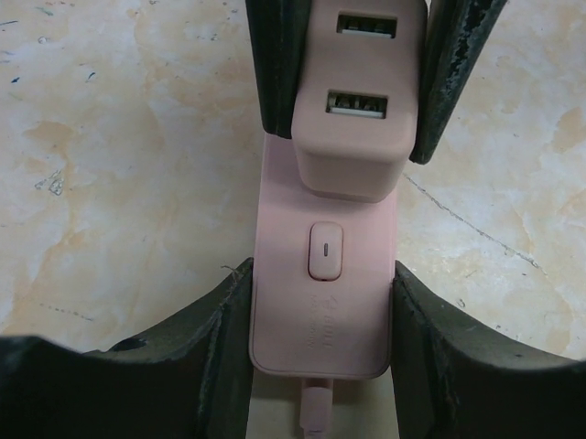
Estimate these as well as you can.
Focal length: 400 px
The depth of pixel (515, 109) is 181 mm.
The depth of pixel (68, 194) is 171 mm.
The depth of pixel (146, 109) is 186 mm.
